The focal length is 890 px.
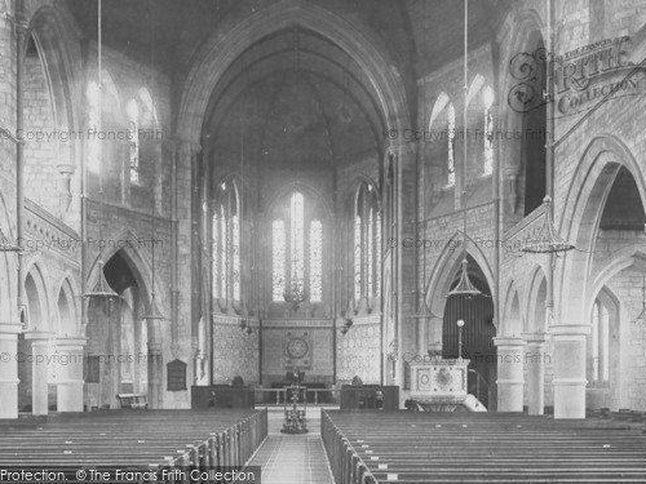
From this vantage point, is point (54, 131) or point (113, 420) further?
point (54, 131)

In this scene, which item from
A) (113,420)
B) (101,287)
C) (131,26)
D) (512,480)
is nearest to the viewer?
(512,480)

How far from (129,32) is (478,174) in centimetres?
1214

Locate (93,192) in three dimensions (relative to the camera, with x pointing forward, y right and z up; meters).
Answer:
(26.45, -6.88, 1.47)

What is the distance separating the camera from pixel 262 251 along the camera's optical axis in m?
42.2

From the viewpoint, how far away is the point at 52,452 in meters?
9.59

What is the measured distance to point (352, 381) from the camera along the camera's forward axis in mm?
39148

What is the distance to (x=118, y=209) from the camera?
91.2 feet

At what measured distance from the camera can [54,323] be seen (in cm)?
2265

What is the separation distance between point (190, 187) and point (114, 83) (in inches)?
199

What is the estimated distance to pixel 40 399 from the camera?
22347mm

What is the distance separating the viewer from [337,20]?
31904 millimetres

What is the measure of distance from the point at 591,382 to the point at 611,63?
12.0 m

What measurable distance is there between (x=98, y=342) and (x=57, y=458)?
23185mm

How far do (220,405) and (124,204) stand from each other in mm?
7391

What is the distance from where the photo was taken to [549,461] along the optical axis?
8.48m

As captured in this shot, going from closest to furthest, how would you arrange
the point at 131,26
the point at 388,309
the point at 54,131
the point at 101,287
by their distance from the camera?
the point at 101,287, the point at 54,131, the point at 131,26, the point at 388,309

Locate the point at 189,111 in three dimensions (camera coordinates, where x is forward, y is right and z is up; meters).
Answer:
(31.44, -4.75, 4.64)

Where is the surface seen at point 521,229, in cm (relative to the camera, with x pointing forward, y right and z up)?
(2335, 518, 34)

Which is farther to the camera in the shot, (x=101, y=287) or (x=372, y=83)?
(x=372, y=83)

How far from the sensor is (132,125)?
1157 inches

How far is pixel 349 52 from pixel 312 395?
15.6 metres

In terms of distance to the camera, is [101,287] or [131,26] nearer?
[101,287]
